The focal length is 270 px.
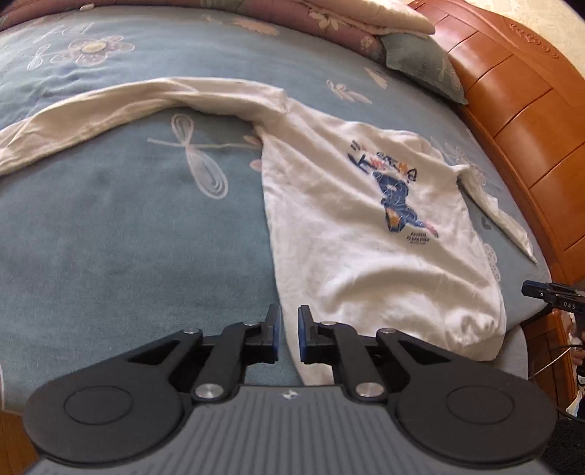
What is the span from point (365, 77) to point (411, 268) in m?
0.62

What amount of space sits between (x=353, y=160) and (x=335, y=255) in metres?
0.17

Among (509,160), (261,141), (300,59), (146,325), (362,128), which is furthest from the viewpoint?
(509,160)

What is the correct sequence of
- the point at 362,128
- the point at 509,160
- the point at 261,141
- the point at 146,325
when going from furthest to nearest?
the point at 509,160 → the point at 362,128 → the point at 261,141 → the point at 146,325

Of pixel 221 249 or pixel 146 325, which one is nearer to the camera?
pixel 146 325

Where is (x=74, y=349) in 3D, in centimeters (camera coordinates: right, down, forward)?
(-15.8, 7.6, 14.4)

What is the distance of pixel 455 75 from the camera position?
842 millimetres

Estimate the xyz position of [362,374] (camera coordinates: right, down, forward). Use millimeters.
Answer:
(20, 35, 67)

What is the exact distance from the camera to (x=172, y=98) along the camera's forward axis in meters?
0.28

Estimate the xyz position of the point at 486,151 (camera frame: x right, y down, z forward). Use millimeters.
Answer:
(785, -379, 829)

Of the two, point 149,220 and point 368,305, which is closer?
point 149,220

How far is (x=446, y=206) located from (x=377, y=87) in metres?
0.43

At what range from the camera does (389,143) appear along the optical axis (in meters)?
0.42

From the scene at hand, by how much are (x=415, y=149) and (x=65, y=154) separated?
1.787ft

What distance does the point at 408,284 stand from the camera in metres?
0.29

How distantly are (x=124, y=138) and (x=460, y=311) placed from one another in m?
0.47

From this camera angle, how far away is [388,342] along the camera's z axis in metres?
0.09

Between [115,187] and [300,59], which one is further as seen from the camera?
[300,59]

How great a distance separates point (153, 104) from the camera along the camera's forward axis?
0.889 ft

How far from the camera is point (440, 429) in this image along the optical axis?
4.2cm

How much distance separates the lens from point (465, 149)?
71.2 centimetres

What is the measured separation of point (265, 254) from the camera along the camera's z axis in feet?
0.81

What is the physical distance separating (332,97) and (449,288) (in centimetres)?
41.4
